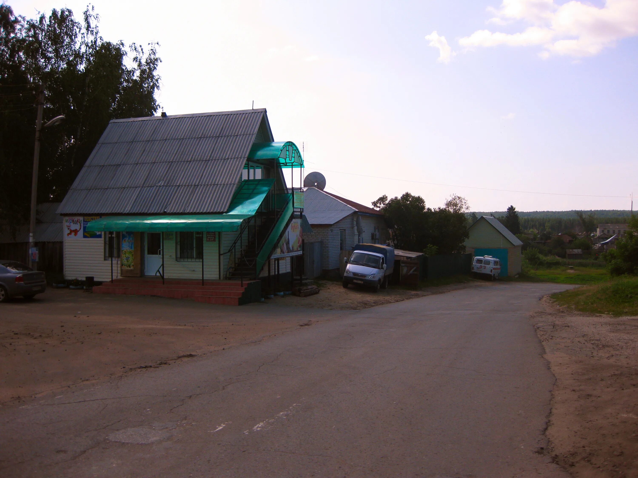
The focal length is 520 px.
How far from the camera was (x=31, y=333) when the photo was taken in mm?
11461

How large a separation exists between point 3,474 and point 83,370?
13.7 ft

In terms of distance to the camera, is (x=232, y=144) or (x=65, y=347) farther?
(x=232, y=144)

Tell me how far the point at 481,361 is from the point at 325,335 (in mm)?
3973

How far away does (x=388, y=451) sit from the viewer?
512cm

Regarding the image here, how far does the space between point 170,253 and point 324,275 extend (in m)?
11.0

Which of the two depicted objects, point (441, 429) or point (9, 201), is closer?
point (441, 429)

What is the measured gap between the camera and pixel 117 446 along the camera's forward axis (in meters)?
5.21

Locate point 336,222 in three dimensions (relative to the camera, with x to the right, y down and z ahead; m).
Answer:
(1.02, -0.96, 30.08)

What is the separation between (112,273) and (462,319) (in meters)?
13.1

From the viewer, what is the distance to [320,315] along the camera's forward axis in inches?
651

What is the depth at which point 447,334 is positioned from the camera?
41.0 feet

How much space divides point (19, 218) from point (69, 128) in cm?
577

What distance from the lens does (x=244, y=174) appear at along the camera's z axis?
23062 millimetres

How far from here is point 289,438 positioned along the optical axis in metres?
5.40

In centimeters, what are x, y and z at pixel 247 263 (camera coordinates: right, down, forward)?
(-265, 93, 1922)

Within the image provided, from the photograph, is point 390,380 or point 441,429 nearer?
point 441,429

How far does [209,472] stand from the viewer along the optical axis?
15.0 ft

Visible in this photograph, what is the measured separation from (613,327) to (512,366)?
551 cm

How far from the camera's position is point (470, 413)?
6.34 meters

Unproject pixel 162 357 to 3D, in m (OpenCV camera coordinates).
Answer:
(-2.92, 2.22, 9.69)

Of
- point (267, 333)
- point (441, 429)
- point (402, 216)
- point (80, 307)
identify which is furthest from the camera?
point (402, 216)

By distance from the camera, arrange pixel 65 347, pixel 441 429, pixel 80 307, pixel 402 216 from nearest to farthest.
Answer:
1. pixel 441 429
2. pixel 65 347
3. pixel 80 307
4. pixel 402 216
